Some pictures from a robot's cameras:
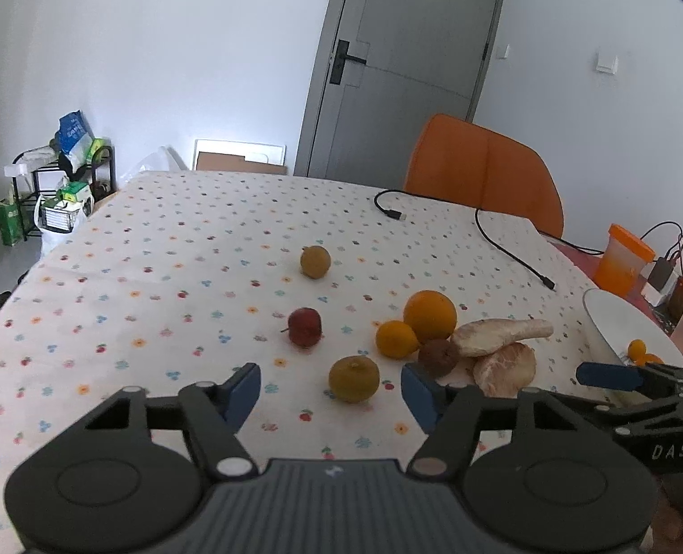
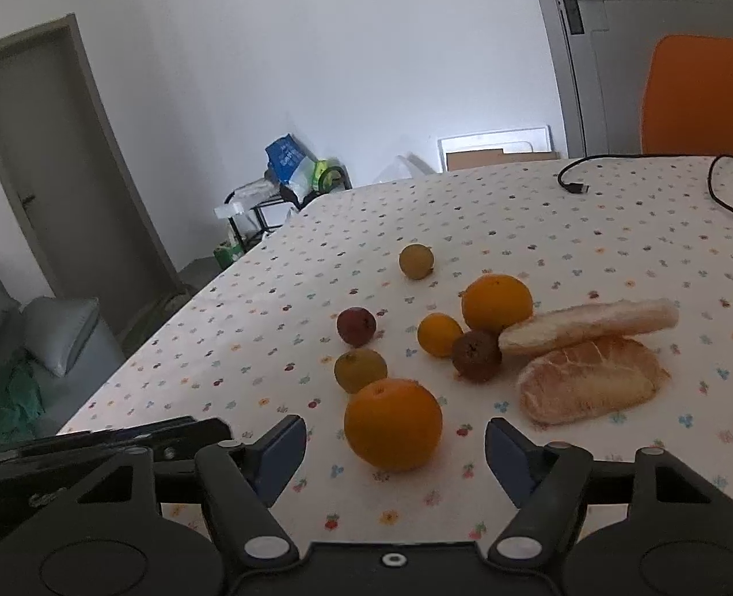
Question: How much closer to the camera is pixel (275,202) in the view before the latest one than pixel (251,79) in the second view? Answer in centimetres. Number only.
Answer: 145.3

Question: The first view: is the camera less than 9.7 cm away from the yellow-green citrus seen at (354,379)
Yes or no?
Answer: No.

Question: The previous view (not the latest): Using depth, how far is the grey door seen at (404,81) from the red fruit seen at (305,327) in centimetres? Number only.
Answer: 161.0

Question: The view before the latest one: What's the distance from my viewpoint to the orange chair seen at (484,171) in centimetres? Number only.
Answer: 73.5

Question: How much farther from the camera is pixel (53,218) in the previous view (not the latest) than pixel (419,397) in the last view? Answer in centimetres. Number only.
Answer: 88.3

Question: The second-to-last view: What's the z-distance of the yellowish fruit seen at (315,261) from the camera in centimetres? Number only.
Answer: 26.1

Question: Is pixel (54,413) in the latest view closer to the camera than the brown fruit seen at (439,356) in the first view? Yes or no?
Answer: No.

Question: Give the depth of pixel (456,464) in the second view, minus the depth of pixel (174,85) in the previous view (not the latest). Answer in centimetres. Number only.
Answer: -108.5

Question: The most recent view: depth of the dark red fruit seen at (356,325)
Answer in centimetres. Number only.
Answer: 26.1

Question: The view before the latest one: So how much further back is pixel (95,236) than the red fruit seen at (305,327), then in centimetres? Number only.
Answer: 5.3

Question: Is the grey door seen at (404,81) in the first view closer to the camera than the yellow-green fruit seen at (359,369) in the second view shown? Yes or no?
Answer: No.

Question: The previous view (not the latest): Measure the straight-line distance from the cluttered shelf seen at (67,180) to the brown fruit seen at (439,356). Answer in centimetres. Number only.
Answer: 178.2

